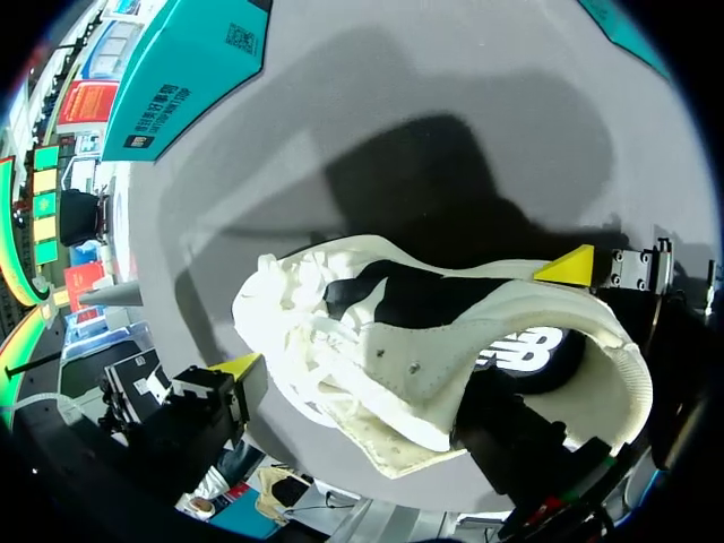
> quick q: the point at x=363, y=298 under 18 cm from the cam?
yes
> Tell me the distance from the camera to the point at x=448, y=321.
8.6 cm
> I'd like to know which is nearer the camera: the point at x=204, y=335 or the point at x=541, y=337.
the point at x=541, y=337
